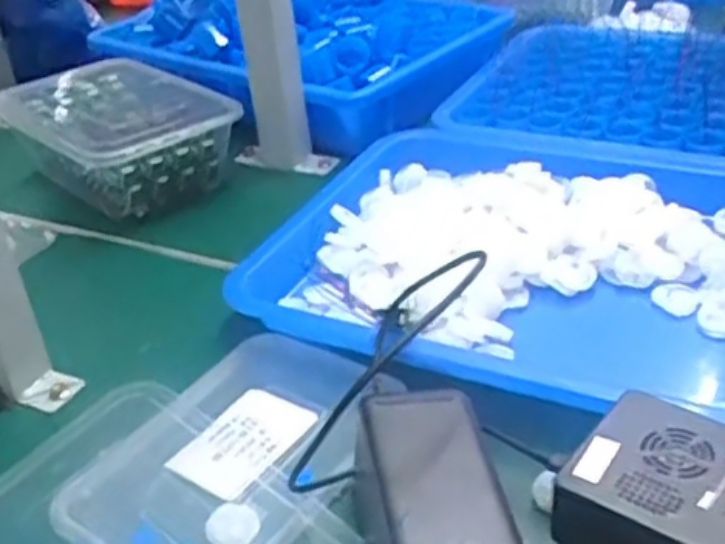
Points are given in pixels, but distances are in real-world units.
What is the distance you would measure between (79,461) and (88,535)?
52mm

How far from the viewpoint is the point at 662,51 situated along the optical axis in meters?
0.81

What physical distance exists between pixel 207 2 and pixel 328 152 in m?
0.24

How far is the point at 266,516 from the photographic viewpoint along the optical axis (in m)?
0.45

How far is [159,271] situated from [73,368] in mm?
103

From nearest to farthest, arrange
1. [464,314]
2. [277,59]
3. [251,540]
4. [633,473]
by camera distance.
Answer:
[633,473] → [251,540] → [464,314] → [277,59]

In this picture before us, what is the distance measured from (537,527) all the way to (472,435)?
5.6cm

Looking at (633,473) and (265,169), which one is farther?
(265,169)

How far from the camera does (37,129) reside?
2.375 feet

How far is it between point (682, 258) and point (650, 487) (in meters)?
0.23

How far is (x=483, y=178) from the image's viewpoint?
0.67m

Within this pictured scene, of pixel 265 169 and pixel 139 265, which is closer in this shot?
pixel 139 265

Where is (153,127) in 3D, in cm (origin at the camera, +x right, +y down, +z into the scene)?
(-16.1, -11.1, 71.8)

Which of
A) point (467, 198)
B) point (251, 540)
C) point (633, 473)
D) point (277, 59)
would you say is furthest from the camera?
point (277, 59)

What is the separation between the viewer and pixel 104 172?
0.69 m

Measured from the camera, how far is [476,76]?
0.78 meters

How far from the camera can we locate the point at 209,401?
1.805ft

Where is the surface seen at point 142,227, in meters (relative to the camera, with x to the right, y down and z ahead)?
(-0.178, -0.036, 0.759)

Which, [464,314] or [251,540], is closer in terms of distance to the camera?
[251,540]

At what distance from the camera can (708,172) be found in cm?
64.0

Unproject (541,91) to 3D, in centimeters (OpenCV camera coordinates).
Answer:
(14.9, -15.0, 77.1)

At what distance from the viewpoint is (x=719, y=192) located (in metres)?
0.63

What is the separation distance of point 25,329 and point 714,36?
0.65m
